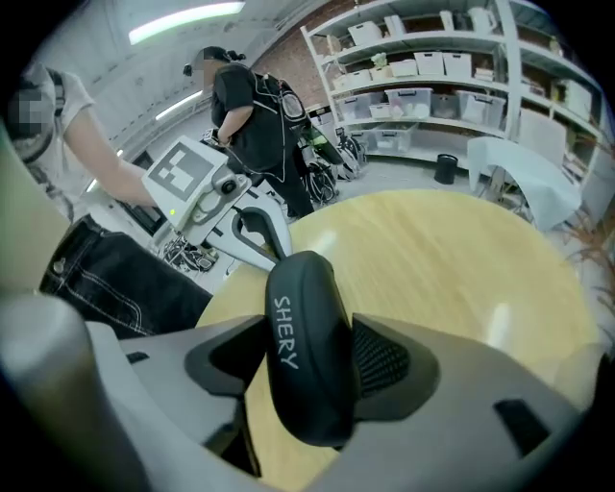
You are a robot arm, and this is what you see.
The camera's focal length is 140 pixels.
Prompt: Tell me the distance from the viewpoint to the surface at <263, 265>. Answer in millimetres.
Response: 158 mm

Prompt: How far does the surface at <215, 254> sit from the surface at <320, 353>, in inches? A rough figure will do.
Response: 72 in

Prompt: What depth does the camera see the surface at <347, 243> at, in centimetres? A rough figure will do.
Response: 19 cm

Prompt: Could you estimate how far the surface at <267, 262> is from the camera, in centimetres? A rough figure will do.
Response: 16 cm

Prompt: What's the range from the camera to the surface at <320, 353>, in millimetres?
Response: 77 mm

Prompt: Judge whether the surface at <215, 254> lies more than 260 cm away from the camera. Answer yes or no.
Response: No

